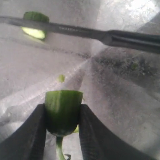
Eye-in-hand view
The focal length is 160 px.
Q: Move the jaws to point at the round cut slice at (35, 33): how far each way in mm? Use a full sentence.
A: The in-plane displacement between the gripper axis and the round cut slice at (35, 33) amounts to 23mm to the left and 54mm up.
Q: lateral delta fingertips to the knife at (80, 31)
[mm] Use a full sentence.
A: The TCP must translate sideways to align with the knife at (80, 31), by 18mm to the right.
Q: Would the gripper still be short of the knife at (80, 31) after advancing 200mm in the direction it points? Return a boolean.
A: False
